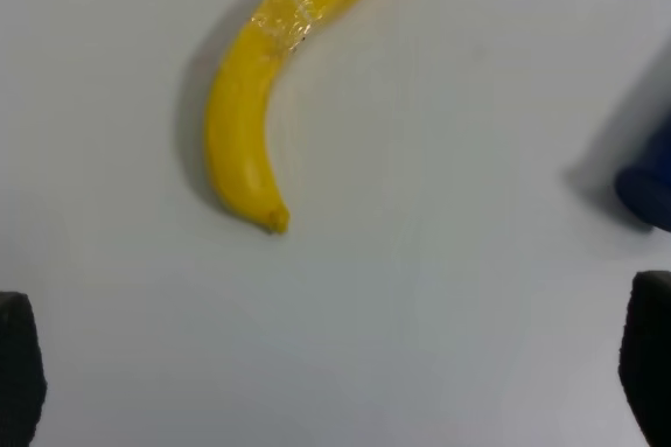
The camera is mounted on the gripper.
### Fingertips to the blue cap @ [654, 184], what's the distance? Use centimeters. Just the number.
28

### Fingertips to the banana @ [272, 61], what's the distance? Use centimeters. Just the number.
25

